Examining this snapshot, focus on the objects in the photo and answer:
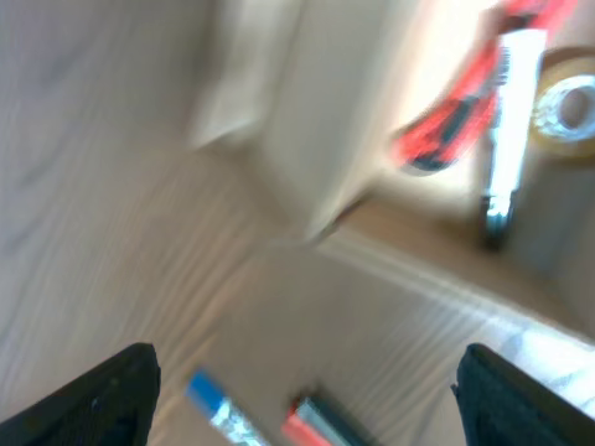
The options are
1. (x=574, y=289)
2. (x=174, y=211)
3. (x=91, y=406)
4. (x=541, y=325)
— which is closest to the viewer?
(x=91, y=406)

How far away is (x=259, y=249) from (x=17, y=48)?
0.969 feet

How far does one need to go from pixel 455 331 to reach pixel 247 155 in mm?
208

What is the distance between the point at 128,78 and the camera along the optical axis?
0.341 metres

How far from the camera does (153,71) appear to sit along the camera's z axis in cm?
33.2

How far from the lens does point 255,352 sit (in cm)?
36.2

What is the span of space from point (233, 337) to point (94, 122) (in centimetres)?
23.1

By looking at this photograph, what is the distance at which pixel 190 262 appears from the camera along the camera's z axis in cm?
36.3

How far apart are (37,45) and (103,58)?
0.247 ft

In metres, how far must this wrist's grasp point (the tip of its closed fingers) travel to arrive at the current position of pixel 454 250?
0.188

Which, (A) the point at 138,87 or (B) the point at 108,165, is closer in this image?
(A) the point at 138,87

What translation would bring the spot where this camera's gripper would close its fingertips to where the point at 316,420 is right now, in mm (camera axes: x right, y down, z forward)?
(16, 134, 245)

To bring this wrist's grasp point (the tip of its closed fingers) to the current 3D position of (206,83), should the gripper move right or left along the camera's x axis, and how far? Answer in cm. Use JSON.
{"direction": "left", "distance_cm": 7.2}

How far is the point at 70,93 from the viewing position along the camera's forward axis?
365 mm

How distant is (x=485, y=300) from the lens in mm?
193

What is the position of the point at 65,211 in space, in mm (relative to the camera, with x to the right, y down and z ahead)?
(-231, -12, 401)

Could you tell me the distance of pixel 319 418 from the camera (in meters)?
0.340

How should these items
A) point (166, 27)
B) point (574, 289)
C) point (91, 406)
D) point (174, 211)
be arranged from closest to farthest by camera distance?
point (91, 406)
point (574, 289)
point (166, 27)
point (174, 211)

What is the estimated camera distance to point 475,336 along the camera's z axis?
29.3 cm

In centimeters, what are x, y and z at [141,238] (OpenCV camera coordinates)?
(-14.4, 1.4, 37.6)

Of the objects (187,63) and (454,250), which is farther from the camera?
(187,63)

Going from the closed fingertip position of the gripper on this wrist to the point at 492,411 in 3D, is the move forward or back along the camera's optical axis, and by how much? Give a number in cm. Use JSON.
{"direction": "back", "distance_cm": 1.7}

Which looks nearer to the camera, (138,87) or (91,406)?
(91,406)

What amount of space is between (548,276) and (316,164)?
0.565 feet

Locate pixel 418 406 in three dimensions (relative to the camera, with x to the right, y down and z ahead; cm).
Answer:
(9.7, 14.8, 32.1)

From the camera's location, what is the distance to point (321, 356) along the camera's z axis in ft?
1.115
